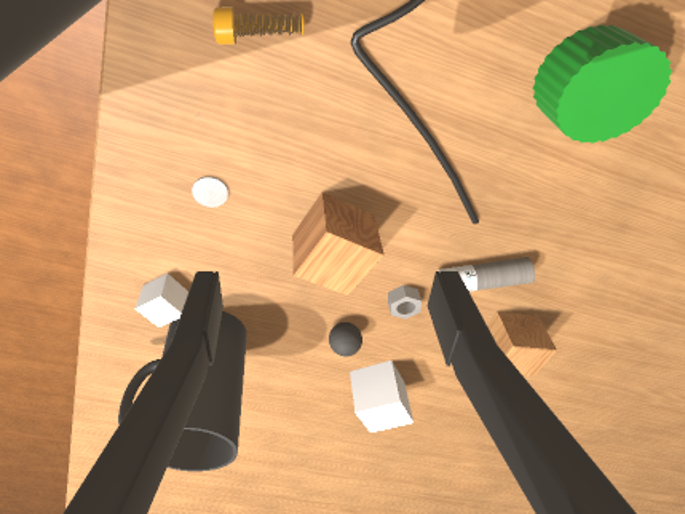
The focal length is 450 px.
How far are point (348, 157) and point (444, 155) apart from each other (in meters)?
0.064

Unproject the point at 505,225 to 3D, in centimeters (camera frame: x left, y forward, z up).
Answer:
(-12.2, 36.6, 2.5)

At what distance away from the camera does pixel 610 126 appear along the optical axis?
278mm

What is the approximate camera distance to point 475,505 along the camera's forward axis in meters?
0.767

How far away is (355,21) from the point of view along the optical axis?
249mm

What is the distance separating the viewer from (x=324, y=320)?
0.424 meters

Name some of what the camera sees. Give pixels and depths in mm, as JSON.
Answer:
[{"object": "battery", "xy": [495, 273], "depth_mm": 377}, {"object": "cube", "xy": [336, 245], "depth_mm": 301}, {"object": "coin", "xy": [209, 192], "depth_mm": 312}, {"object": "cap", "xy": [601, 83], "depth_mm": 259}, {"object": "bolt", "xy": [251, 24], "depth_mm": 229}, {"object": "nut", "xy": [404, 308], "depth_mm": 411}]

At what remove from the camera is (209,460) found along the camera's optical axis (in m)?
0.370

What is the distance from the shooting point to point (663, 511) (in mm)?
828

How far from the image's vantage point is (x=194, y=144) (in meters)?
0.288

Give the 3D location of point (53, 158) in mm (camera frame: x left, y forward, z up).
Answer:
(640, 916, 217)

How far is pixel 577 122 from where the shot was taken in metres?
0.273
